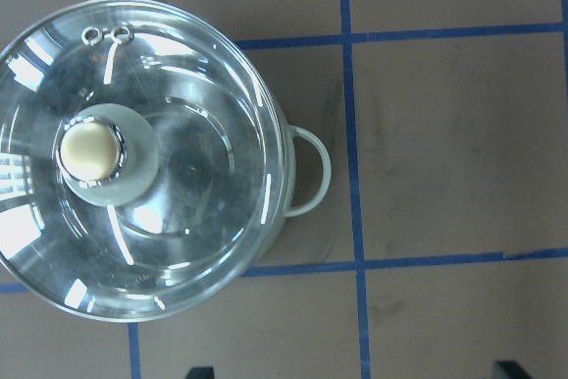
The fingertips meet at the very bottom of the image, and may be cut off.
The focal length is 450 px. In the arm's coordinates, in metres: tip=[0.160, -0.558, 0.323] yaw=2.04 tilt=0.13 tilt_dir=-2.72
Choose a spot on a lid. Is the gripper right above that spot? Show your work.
Lid: pixel (186, 195)
Going straight down, the gripper lands at: (327, 271)
Error right in the picture ≈ -0.127 m
Error up in the picture ≈ 0.079 m
Picture right, in the arm's axes = (cos(yaw), sin(yaw)) = (cos(2.04), sin(2.04)) = (-0.452, 0.892)
Picture up, in the arm's axes = (-sin(yaw), cos(yaw)) = (-0.892, -0.452)
Move = error right · picture right + error up · picture up = -0.127 · (-0.452, 0.892) + 0.079 · (-0.892, -0.452) = (-0.013, -0.149) m
Goal = tip + move = (0.160, -0.558) + (-0.013, -0.149) = (0.147, -0.707) m
Distance to move = √((-0.013)² + (-0.149)²) = 0.150 m
Lined up (within 0.02 m)? 0.150 ≥ 0.02, so no
